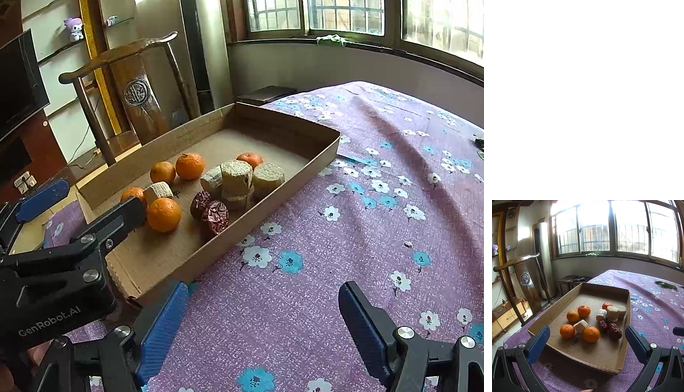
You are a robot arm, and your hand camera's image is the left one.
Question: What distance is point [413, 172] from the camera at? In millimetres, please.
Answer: 266

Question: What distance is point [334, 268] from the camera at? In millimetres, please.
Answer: 183

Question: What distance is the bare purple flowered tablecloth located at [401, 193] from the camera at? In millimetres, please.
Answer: 241

